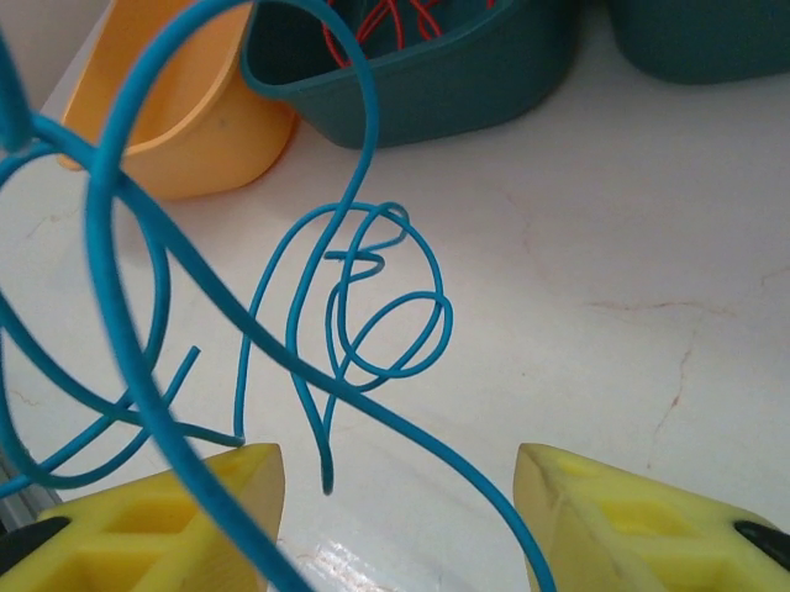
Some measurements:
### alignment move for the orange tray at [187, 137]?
I'd say 11.0 centimeters to the left and 3.3 centimeters up.

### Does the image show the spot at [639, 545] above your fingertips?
No.

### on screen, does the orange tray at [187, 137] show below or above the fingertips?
In the picture, the orange tray at [187, 137] is above the fingertips.

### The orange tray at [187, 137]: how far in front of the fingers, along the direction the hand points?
Approximately 19.1 centimeters.

